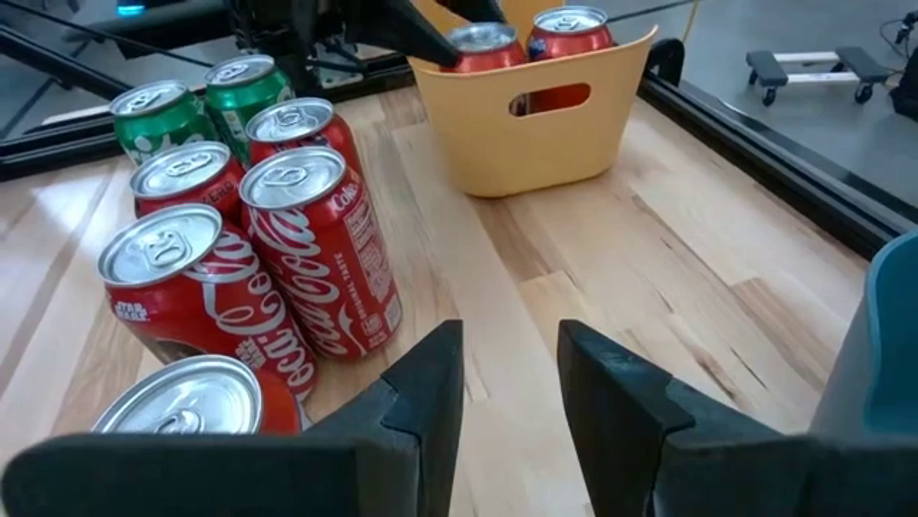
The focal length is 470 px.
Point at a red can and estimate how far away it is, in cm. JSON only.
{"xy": [195, 300], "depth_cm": 20.2}
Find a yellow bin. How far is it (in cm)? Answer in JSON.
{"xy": [514, 155], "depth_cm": 36.7}
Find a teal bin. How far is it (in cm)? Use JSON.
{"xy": [868, 404], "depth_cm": 15.7}
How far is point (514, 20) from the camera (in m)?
0.524
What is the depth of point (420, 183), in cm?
43.7
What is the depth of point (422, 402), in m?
0.067
